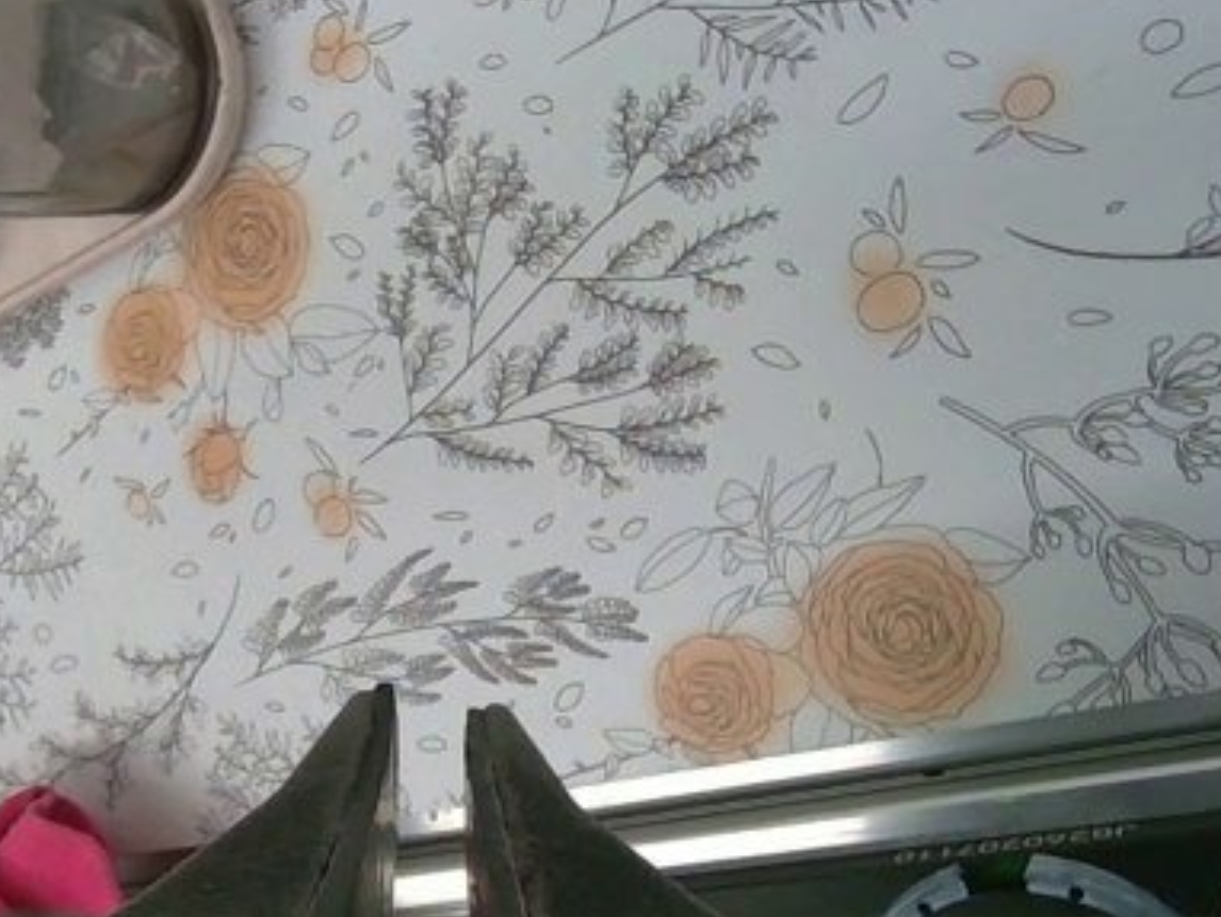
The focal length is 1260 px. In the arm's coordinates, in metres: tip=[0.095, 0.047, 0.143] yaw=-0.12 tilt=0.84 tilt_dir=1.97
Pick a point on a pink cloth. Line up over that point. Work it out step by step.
Pink cloth: pixel (36, 861)
Going straight down, the gripper lands at: (752, 570)
Gap right in the picture ≈ -0.173 m
Gap up in the picture ≈ -0.086 m
Picture right, in the arm's axes = (cos(yaw), sin(yaw)) = (cos(-0.12), sin(-0.12)) = (0.993, -0.120)
Picture up, in the arm's axes = (-sin(yaw), cos(yaw)) = (0.120, 0.993)
Move = gap right * picture right + gap up * picture up = -0.173 * (0.993, -0.120) + (-0.086) * (0.120, 0.993) = (-0.182, -0.065) m
Goal = tip + move = (0.095, 0.047) + (-0.182, -0.065) = (-0.087, -0.018) m
Length of the move = sqrt((-0.182)^2 + (-0.065)^2) = 0.193 m
Lined up before the move (within 0.02 m)? 0.193 >= 0.02, so no
